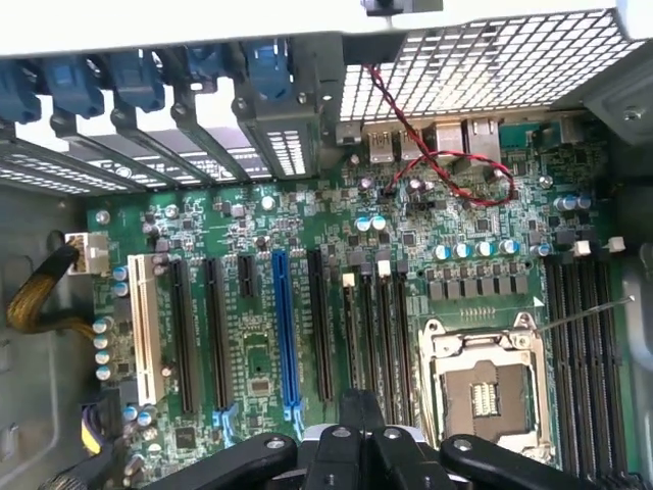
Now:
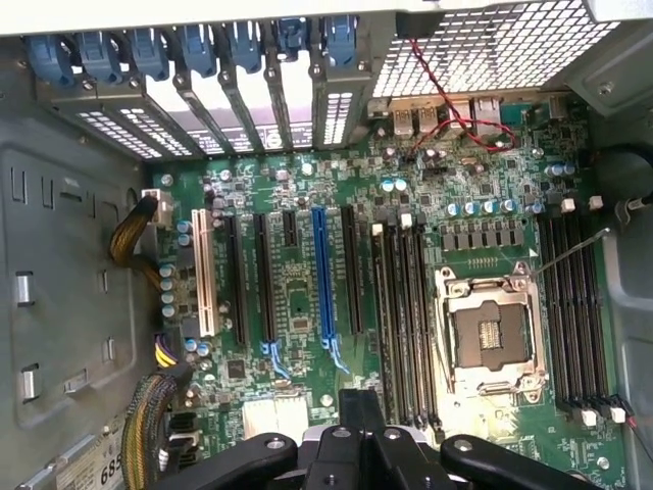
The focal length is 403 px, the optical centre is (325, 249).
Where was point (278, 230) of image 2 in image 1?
[233, 275]
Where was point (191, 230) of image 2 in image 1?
[128, 278]
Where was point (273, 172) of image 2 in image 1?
[228, 206]
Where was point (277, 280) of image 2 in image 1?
[232, 334]
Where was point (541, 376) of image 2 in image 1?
[545, 448]
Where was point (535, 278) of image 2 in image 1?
[540, 333]
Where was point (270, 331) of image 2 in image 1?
[223, 396]
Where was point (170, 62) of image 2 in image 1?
[44, 97]
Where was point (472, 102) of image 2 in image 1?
[465, 125]
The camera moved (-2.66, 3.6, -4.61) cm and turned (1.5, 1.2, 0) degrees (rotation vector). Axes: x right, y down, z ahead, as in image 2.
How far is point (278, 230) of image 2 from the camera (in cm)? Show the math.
Same point in image 1: (233, 275)
Lens distortion: small
Corrected for the turn = (233, 275) rotated by (-1.5, -1.2, 0) degrees = (224, 286)
Shift in y = 286 - 230 = 56 px
Pixels from centre = 286 - 249 = 37 px
Depth = (focal length × move down - pixels from centre × move ahead) / shift = (403 × 3.6 - 37 × (-4.61)) / 56 = (1450.8 - (-170.57)) / 56 = 1621.37 / 56 = 29.0 cm
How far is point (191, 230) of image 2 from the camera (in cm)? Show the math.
Same point in image 1: (128, 278)
Lens distortion: small
Corrected for the turn = (128, 278) rotated by (-1.5, -1.2, 0) degrees = (117, 289)
Shift in x = 117 - 191 = -74 px
Pixels from centre = 117 - 325 = -208 px
Depth = (focal length × move right - pixels from centre × move ahead) / shift = (403 × (-2.66) - (-208) × (-4.61)) / (-74) = (-1071.98 - 958.88) / (-74) = -2030.86 / (-74) = 27.4 cm
